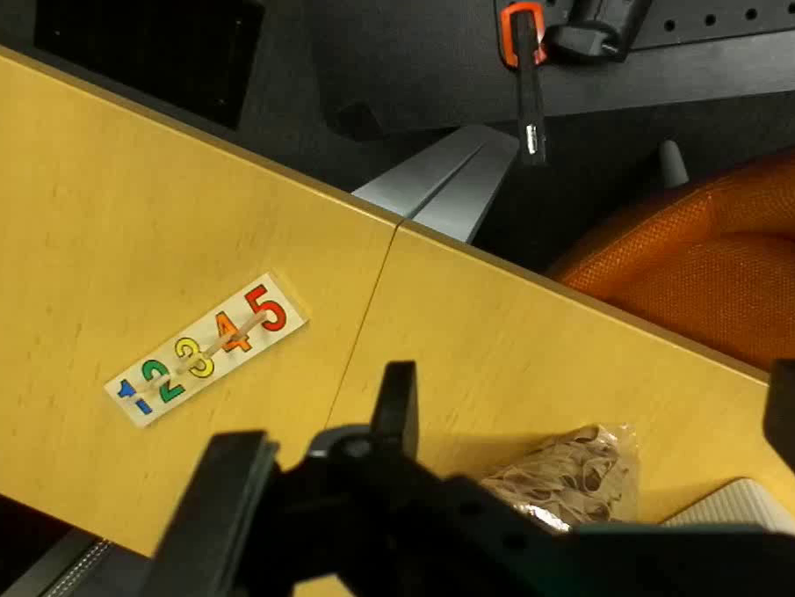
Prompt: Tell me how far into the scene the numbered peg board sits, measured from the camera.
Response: Roughly 0.605 m.

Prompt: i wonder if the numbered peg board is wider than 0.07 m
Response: no

